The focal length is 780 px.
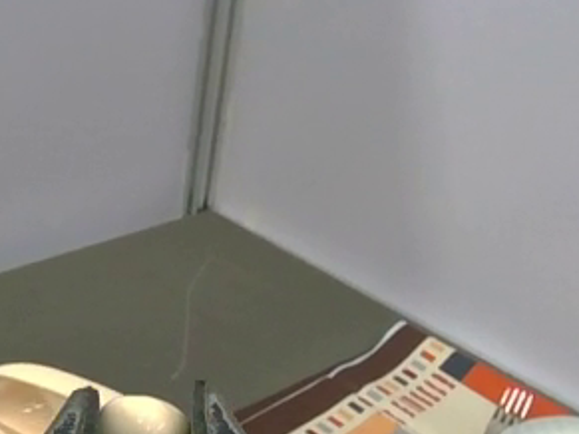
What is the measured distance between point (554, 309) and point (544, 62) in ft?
0.738

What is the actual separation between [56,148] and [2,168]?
0.220ft

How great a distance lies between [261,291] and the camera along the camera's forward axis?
82.8 centimetres

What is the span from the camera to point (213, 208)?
1025mm

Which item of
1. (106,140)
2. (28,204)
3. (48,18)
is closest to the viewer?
(48,18)

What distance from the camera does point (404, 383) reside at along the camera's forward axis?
716mm

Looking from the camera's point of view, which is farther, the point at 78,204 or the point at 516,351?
the point at 78,204

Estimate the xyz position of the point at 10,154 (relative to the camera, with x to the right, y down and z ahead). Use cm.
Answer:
(-28.9, -6.6, 78.8)

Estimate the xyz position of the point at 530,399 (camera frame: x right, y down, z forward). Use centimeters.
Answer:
(20.8, 16.0, 70.4)

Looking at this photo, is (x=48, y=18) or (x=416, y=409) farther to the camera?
(x=48, y=18)

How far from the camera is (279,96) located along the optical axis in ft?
3.027

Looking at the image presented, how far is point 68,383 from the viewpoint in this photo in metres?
0.190

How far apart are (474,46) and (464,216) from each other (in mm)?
160

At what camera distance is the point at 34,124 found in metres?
0.798

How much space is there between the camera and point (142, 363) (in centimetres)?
67.4

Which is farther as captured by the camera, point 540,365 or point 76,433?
point 540,365

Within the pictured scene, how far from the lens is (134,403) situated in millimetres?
137

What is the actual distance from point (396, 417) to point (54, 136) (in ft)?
1.494

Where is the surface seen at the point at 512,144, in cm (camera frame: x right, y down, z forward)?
(20.1, -6.4, 76.4)

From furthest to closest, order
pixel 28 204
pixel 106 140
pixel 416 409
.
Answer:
1. pixel 106 140
2. pixel 28 204
3. pixel 416 409

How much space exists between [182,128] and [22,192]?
0.230 m

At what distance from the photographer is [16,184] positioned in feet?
2.653

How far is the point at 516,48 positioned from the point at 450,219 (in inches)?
6.80
